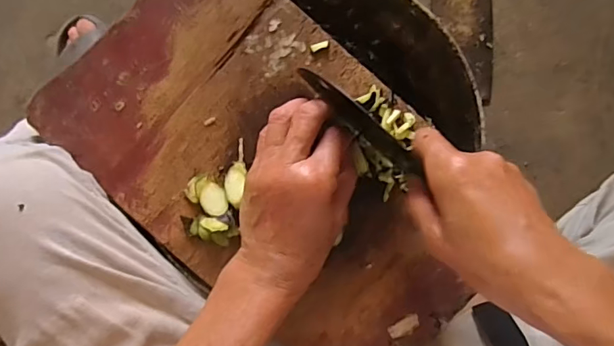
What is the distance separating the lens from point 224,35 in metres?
0.40

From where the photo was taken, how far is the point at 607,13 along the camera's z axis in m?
0.74

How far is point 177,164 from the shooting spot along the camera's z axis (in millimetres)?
397

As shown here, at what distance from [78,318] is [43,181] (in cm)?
9.5

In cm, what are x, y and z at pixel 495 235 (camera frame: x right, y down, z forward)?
(10.5, 3.5, 26.9)

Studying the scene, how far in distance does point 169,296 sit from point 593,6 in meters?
0.75

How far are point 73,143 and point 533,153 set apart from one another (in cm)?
68.6

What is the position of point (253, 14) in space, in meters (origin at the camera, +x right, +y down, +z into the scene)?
(-0.042, -0.126, 0.394)

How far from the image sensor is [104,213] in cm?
37.0

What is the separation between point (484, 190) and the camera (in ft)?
0.92

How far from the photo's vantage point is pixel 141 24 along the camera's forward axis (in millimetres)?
389

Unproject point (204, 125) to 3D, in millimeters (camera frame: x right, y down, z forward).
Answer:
(-81, -38, 394)

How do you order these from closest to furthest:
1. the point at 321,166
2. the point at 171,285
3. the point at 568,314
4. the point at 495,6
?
the point at 568,314 < the point at 321,166 < the point at 171,285 < the point at 495,6

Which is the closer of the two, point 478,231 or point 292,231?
point 478,231

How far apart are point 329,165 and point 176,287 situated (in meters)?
0.16

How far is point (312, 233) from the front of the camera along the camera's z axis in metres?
0.33

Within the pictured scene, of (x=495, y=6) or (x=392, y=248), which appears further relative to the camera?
(x=495, y=6)

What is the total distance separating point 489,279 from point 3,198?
300 mm

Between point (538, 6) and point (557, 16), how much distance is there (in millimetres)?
34

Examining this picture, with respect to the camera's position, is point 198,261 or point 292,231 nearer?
point 292,231

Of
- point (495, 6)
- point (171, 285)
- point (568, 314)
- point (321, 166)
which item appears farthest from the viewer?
point (495, 6)

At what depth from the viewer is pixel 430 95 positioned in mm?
507

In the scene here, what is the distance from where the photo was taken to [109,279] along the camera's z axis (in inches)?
13.52
